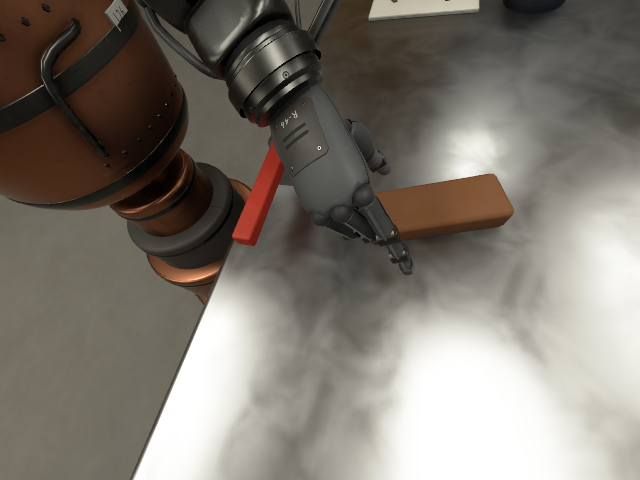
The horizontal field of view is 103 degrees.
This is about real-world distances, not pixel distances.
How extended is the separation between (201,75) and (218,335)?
2.65 m

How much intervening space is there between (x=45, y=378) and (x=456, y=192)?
1.84 m

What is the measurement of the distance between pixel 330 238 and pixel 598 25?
488 mm

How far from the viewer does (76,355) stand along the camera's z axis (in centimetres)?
122.4

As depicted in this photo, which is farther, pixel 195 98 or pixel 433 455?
pixel 195 98

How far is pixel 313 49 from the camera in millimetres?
165

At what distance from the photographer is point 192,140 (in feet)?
5.98

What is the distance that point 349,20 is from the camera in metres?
0.48

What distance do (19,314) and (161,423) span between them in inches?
75.36

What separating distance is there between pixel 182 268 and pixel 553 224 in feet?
2.67

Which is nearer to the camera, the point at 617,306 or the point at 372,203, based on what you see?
the point at 372,203

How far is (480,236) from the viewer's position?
25.0cm

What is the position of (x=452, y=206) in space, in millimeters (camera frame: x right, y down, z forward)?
(124, -31, 239)

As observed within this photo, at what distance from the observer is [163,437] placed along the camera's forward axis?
21.8cm

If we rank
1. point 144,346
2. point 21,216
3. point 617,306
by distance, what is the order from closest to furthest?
point 617,306, point 144,346, point 21,216

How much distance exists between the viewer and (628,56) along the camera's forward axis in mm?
322

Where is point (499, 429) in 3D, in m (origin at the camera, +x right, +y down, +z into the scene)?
(0.129, 0.136, 0.184)

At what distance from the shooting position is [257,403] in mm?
217

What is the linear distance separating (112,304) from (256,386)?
4.945ft

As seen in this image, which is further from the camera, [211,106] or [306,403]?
[211,106]

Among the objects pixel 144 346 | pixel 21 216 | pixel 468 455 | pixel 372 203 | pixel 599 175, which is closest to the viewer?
pixel 372 203

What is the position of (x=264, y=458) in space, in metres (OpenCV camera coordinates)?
(-0.043, 0.170, 0.199)

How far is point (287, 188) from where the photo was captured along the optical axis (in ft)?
1.05
